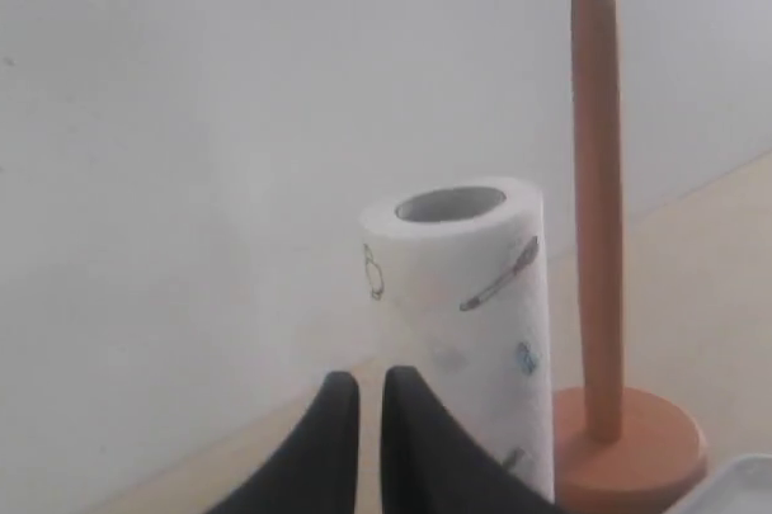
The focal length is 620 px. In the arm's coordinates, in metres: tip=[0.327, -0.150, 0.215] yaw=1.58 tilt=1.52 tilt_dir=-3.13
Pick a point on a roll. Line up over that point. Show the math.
Roll: at (474, 291)
Going straight down, the gripper lands: below the picture
Gap right in the picture ~ 0.033 m
Gap up in the picture ~ 0.120 m
Picture right, in the arm's axes = (cos(yaw), sin(yaw)) = (cos(1.58), sin(1.58)) = (-0.009, 1.000)
Picture up, in the arm's axes = (-sin(yaw), cos(yaw)) = (-1.000, -0.009)
Move = gap right * picture right + gap up * picture up = 0.033 * (-0.009, 1.000) + 0.120 * (-1.000, -0.009) = (-0.120, 0.032) m
New position = tip + move = (0.327, -0.150) + (-0.120, 0.032) = (0.207, -0.118) m
Length of the move = sqrt((-0.120)**2 + 0.032**2) = 0.124 m
Already lined up (within 0.02 m)? 0.124 >= 0.02, so no
